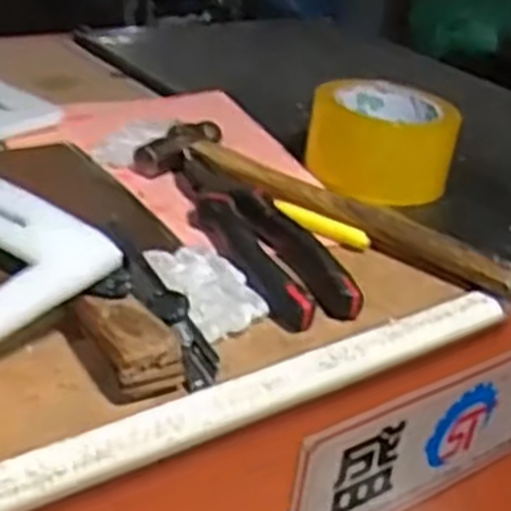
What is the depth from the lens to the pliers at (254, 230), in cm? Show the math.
Opposite edges: (182, 154), (334, 319)
Physical size across the line of sight ≈ 13.4 cm
Size in pixels = √((334 − 182)² + (319 − 154)²) = 224 px
Focal length ≈ 880 px
Distance from the camera = focal length × physical size ÷ size in pixels = 880 × 13.4 ÷ 224 = 52.6 cm
